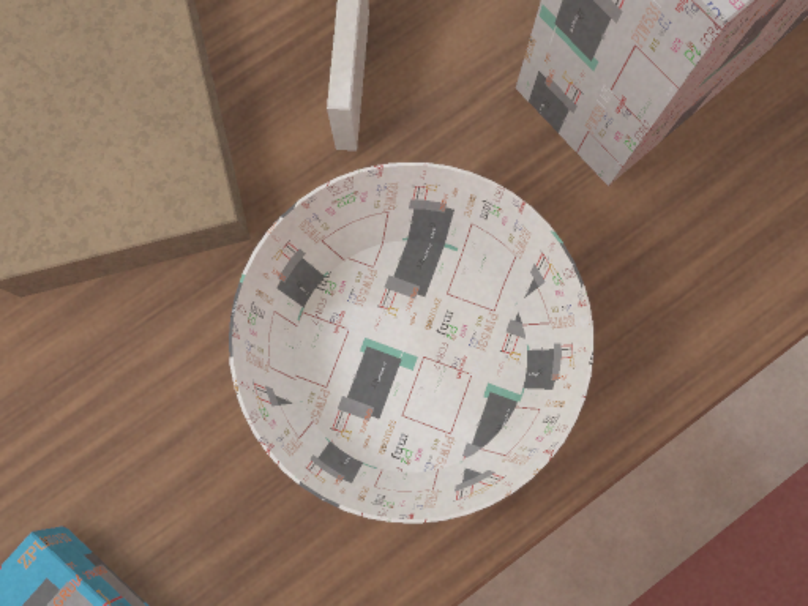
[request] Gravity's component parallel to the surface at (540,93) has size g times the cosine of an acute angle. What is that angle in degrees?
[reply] around 0 degrees
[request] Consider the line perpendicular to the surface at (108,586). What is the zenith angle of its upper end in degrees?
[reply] around 90 degrees
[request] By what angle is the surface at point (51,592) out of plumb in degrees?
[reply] around 90 degrees
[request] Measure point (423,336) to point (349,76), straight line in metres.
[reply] around 0.113 m
